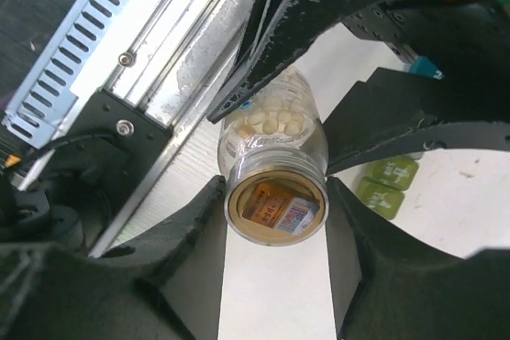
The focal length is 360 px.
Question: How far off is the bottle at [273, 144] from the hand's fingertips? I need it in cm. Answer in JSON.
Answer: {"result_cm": 1.9}

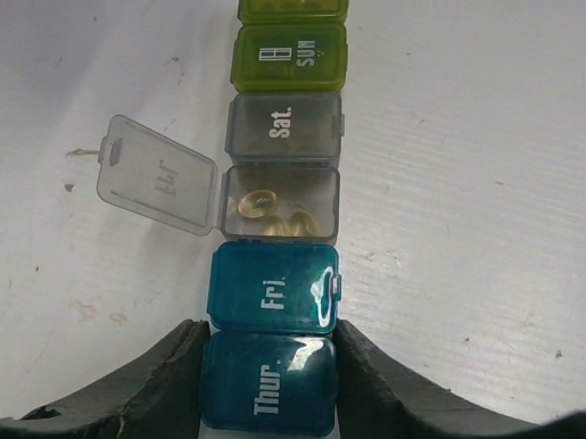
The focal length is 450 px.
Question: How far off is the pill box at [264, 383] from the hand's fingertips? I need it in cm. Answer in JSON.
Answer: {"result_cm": 2.5}

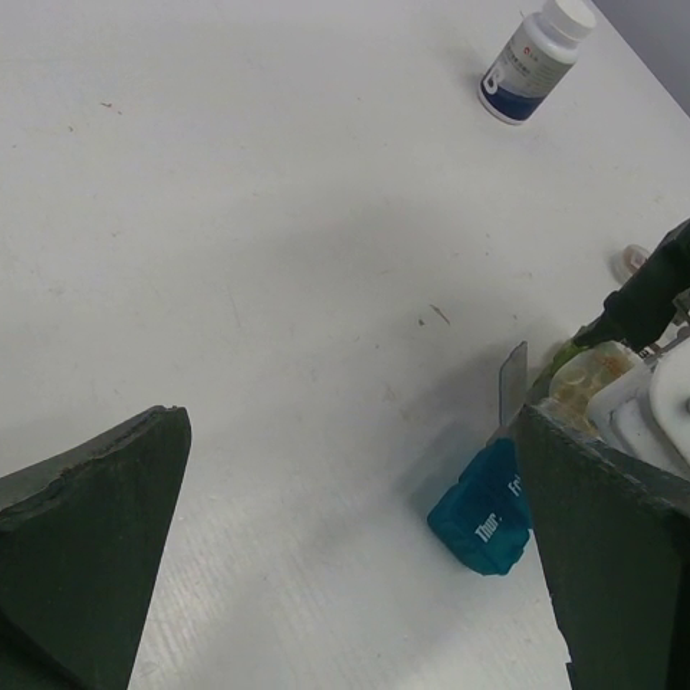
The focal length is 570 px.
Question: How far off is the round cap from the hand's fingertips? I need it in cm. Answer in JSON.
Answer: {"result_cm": 38.9}

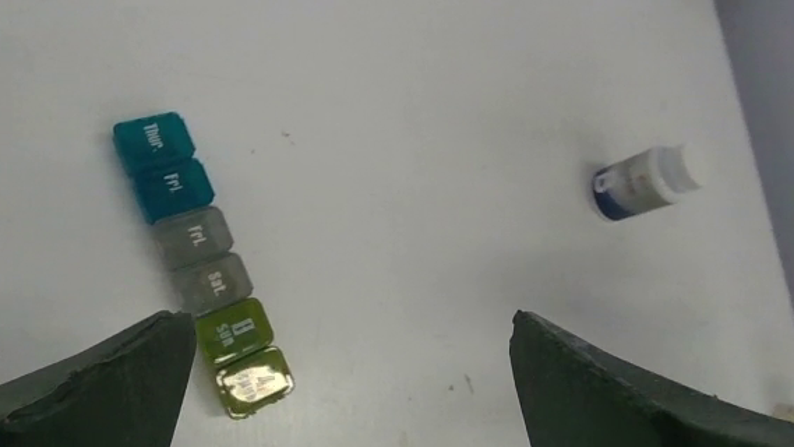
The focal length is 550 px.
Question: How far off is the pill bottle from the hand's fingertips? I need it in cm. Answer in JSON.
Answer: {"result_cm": 39.5}

